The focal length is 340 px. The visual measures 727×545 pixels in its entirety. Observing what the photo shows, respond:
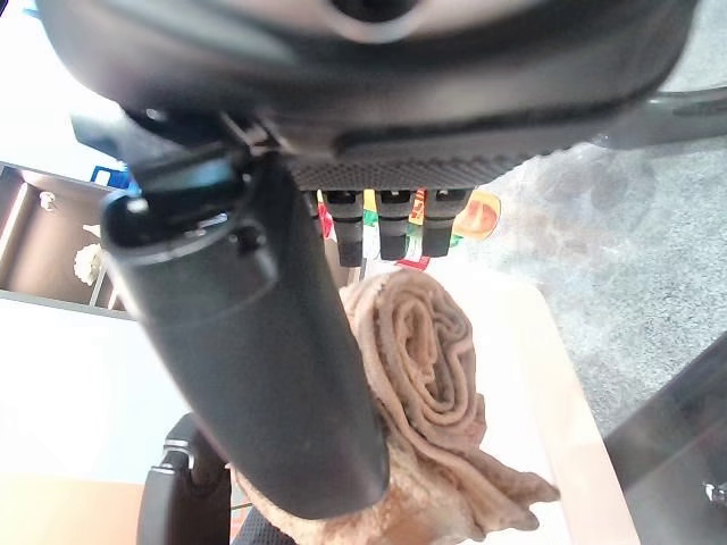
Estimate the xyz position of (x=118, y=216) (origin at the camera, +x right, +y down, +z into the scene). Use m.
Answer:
(-0.044, -0.012, 0.062)

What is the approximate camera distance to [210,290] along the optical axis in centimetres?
6.1

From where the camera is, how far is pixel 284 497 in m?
0.100

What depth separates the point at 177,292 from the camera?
6.0 cm

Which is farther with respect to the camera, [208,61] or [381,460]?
[381,460]

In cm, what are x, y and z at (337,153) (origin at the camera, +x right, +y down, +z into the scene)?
(-0.4, -2.3, 6.2)

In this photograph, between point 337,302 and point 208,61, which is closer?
point 208,61

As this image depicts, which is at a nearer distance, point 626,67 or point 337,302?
point 626,67

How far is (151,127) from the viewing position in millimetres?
54

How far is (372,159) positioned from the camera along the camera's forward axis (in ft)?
0.209

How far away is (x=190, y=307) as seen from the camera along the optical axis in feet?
0.203

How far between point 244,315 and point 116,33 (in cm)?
4.5

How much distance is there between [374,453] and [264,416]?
43mm

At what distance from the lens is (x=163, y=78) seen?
4.9 centimetres

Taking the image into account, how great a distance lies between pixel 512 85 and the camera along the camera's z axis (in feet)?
0.165

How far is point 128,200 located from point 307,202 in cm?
3.2

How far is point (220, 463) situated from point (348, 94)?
0.193m
